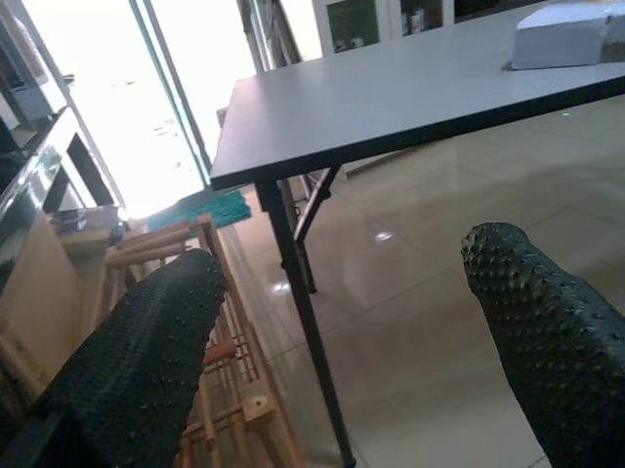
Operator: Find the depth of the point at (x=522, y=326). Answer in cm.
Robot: Approximately 7.6 cm.
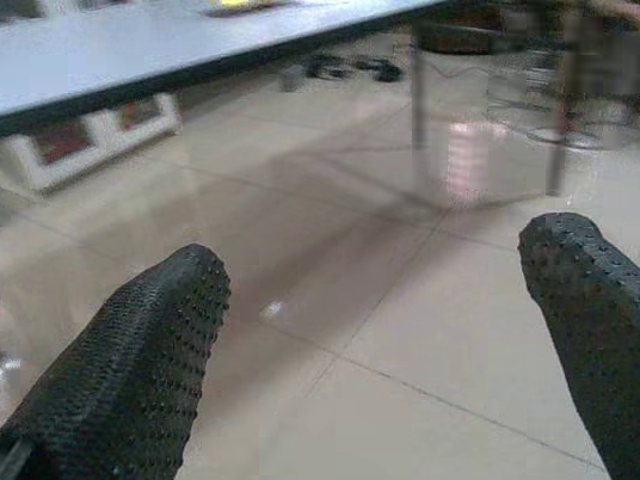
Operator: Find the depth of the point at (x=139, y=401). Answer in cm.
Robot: Approximately 6.6 cm.
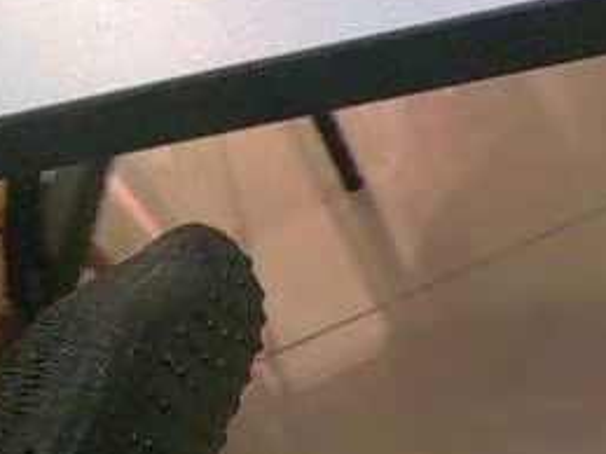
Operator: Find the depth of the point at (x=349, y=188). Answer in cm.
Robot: Approximately 102.6 cm.
